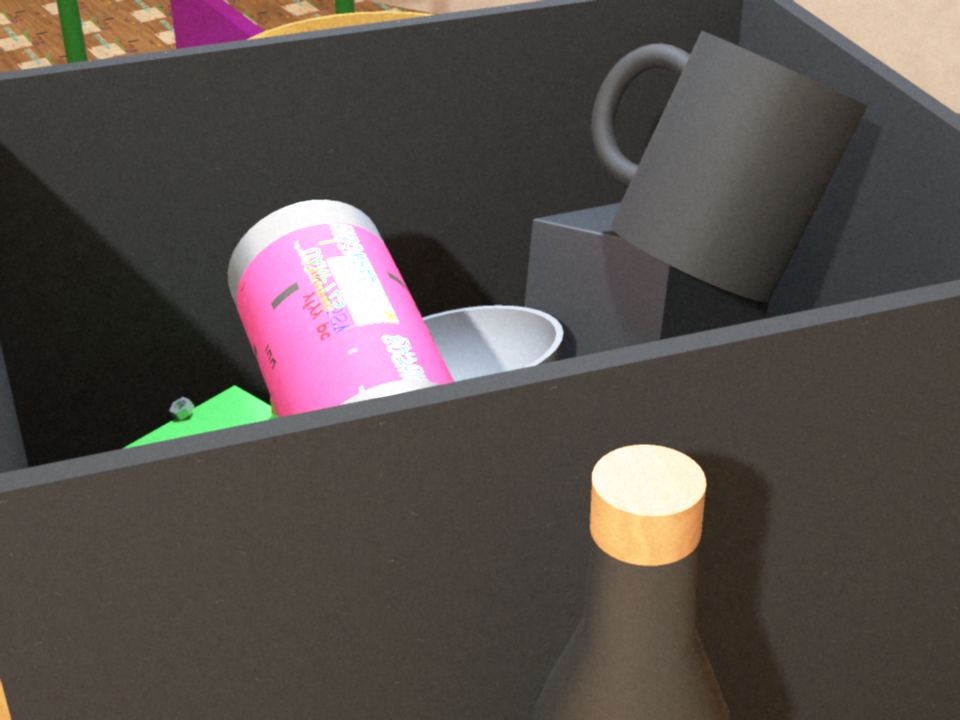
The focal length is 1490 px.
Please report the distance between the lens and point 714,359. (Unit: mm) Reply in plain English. The camera is separated from point 714,359 by 470 millimeters.
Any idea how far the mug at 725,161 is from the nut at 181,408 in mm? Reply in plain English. The 3D distance between the mug at 725,161 and the nut at 181,408 comes to 293 millimeters.
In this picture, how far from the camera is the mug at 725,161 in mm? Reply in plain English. The distance between the lens and the mug at 725,161 is 567 millimeters.
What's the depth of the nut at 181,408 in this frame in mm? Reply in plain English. The depth at the nut at 181,408 is 709 millimeters.
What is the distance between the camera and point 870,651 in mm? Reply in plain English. The camera is separated from point 870,651 by 578 millimeters.
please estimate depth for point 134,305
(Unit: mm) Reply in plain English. The depth of point 134,305 is 723 millimeters.
